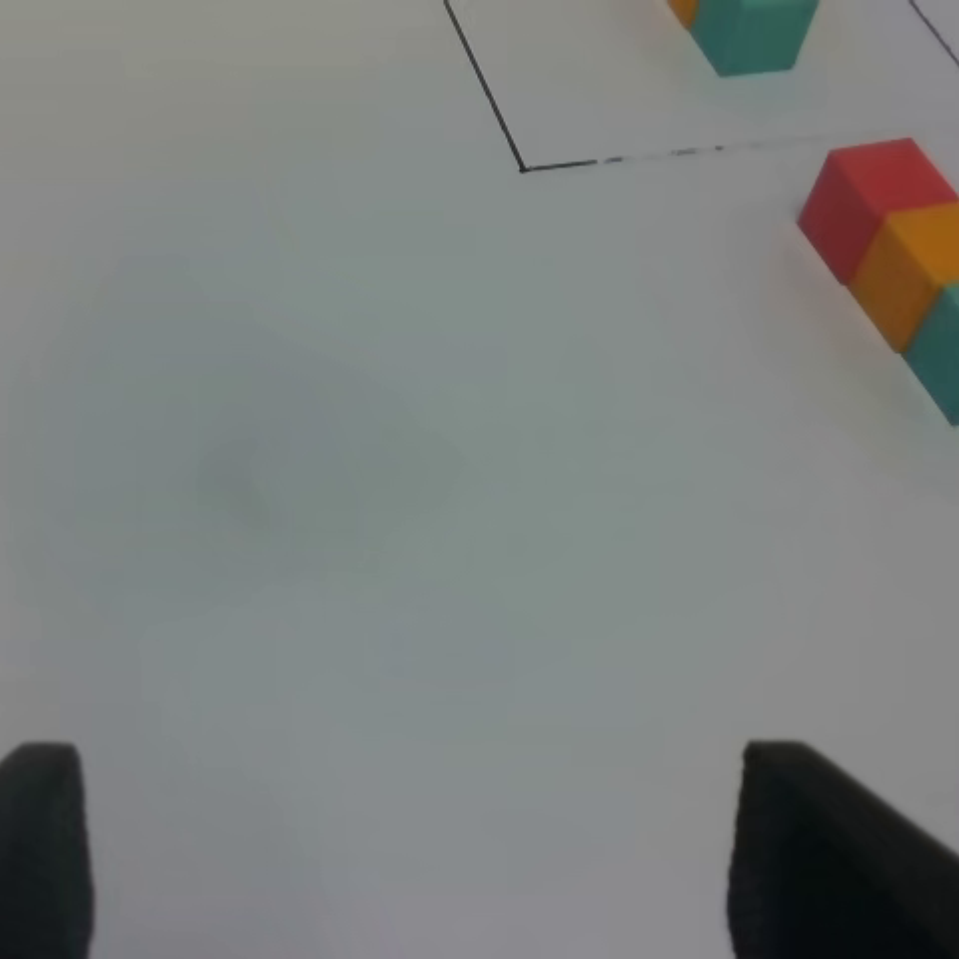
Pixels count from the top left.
Operator: Give the along-axis distance from the fingertip plane to the red block @ x=870, y=180.
Robot: 38.5 cm.
Operator: Range to the orange block @ x=928, y=248?
Robot: 45.6 cm.
Operator: Align with the orange block @ x=928, y=248: left or right?
Robot: Right.
